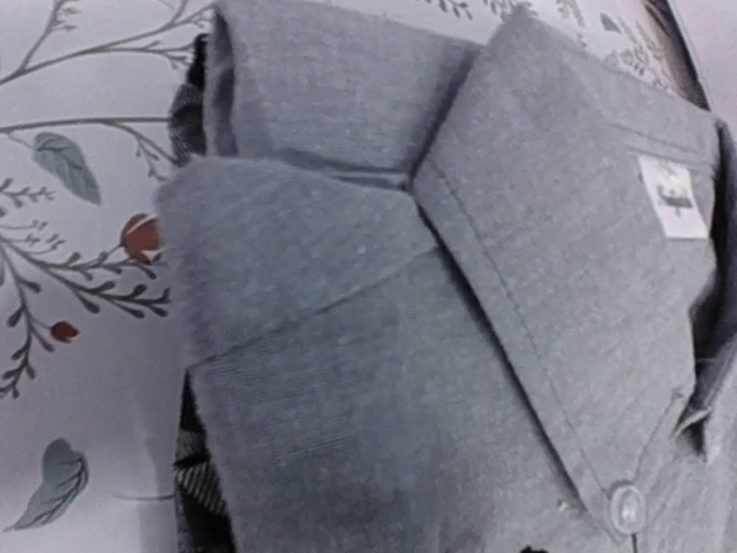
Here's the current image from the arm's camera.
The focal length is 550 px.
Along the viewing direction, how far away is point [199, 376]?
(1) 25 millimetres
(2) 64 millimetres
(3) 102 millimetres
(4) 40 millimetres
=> 2
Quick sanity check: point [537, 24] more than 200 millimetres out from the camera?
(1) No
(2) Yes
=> 1
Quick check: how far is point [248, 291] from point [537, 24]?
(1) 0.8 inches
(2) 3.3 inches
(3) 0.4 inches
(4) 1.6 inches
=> 2
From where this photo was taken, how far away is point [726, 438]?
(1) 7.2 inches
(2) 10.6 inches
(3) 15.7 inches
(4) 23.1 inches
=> 1
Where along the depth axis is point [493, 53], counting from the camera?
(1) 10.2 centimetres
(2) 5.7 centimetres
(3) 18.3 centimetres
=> 1
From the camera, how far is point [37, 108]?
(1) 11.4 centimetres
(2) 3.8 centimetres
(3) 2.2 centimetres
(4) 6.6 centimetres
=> 1
